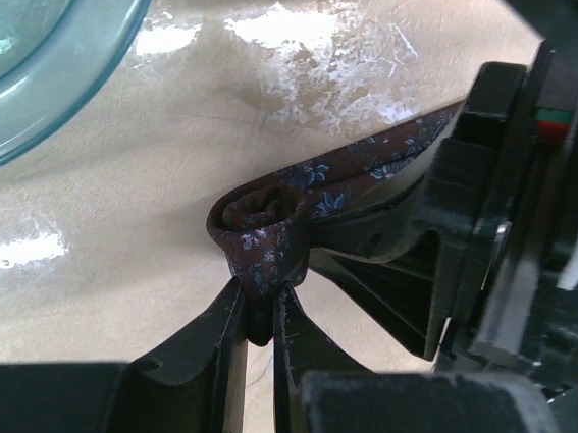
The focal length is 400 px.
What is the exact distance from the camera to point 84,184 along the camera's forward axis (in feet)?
0.550

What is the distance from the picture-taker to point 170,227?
0.186 m

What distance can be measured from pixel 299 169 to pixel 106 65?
118 mm

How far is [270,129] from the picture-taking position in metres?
0.192

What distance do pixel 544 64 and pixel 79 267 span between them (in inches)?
7.26

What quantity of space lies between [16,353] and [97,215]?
7.3 cm

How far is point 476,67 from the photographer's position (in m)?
0.227

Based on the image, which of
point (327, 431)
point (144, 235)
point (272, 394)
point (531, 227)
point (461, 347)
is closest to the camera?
point (327, 431)

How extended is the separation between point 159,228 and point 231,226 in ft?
0.208

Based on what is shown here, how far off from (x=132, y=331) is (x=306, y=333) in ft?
0.435

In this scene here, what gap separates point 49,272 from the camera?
172 mm

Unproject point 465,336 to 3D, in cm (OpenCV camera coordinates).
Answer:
(4.9, 3.4, 11.1)

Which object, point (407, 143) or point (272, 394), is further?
point (272, 394)

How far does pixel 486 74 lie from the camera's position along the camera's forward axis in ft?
0.317

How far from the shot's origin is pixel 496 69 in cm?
9.7

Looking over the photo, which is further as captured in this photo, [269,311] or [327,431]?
[269,311]

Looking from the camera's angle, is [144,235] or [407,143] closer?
[144,235]

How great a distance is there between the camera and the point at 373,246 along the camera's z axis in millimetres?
120

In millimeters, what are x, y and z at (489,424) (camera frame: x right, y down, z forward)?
(16, 16, 31)

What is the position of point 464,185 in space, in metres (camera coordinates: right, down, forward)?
(0.036, -0.006, 0.081)

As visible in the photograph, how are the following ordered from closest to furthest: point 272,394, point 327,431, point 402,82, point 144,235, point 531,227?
point 327,431, point 531,227, point 144,235, point 402,82, point 272,394

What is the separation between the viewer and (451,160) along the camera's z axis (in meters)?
0.085

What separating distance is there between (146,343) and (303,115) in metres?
0.138
